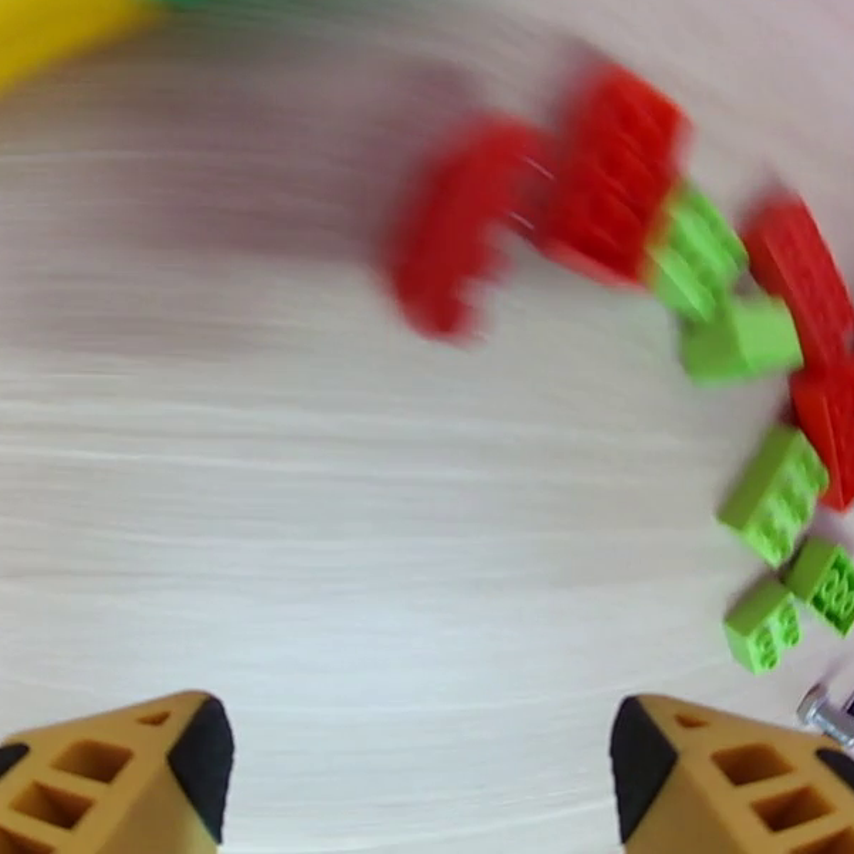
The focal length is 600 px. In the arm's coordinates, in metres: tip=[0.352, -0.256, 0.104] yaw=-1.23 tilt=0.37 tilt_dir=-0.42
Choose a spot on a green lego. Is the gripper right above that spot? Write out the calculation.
Green lego: at (760, 627)
Going straight down, the gripper lands at: (341, 529)
Gap right in the image ≈ 0.172 m
Gap up in the image ≈ -0.061 m
Image right, in the arm's axes = (cos(yaw), sin(yaw)) = (cos(-1.23), sin(-1.23)) = (0.334, -0.942)
Image up, in the arm's axes = (-sin(yaw), cos(yaw)) = (0.942, 0.334)
Move = gap right × image right + gap up × image up = 0.172 × (0.334, -0.942) + (-0.061) × (0.942, 0.334) = (0.000, -0.182) m
New position = tip + move = (0.352, -0.256) + (0.000, -0.182) = (0.352, -0.438) m
Distance to move = √(0.000² + (-0.182)²) = 0.182 m
Lined up (within 0.02 m)? 0.182 ≥ 0.02, so no
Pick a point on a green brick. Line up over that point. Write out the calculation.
Green brick: at (769, 507)
Going straight down, the gripper lands at: (341, 529)
Gap right in the image ≈ 0.159 m
Gap up in the image ≈ -0.003 m
Image right, in the arm's axes = (cos(yaw), sin(yaw)) = (cos(-1.23), sin(-1.23)) = (0.334, -0.942)
Image up, in the arm's axes = (-sin(yaw), cos(yaw)) = (0.942, 0.334)
Move = gap right × image right + gap up × image up = 0.159 × (0.334, -0.942) + (-0.003) × (0.942, 0.334) = (0.050, -0.151) m
New position = tip + move = (0.352, -0.256) + (0.050, -0.151) = (0.402, -0.407) m
Distance to move = √(0.050² + (-0.151)²) = 0.159 m
Lined up already (within 0.02 m)? 0.159 ≥ 0.02, so no
